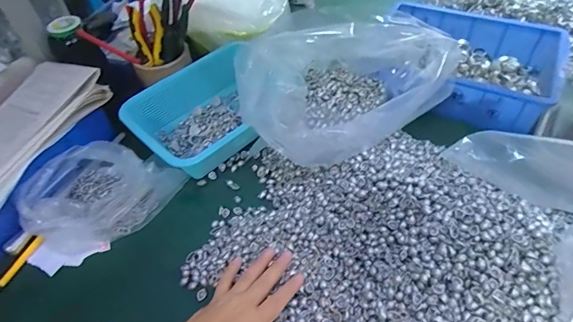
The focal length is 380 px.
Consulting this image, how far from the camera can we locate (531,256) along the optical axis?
1.326ft

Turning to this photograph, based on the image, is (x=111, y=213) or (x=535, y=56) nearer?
(x=111, y=213)

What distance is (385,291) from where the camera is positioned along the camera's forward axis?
0.43m

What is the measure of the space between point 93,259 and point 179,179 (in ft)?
0.53

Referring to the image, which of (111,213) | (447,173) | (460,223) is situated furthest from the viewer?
(111,213)

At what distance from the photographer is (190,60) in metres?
0.69

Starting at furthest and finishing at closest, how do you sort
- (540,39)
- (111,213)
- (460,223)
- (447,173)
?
(540,39), (111,213), (447,173), (460,223)

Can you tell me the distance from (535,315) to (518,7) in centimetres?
60.9

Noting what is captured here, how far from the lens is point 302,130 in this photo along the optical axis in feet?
1.71

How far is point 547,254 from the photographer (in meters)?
0.40

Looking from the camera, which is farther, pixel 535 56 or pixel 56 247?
pixel 535 56

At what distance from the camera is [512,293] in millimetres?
391

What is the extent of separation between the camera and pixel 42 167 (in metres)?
0.53

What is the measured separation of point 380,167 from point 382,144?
0.159 feet

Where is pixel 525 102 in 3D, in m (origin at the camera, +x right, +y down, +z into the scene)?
(0.345, -0.085, 0.546)

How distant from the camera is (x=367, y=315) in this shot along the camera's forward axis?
42.3 cm

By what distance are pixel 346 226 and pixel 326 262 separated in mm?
51

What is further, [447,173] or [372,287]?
[447,173]

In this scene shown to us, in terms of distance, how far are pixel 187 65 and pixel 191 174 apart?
210mm

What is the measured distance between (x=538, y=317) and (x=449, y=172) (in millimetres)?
183

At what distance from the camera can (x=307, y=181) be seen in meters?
0.53

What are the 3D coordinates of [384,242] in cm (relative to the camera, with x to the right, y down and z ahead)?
(12.1, 10.0, 46.7)

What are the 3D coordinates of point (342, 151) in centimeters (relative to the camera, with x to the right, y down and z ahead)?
(7.4, -1.3, 50.2)
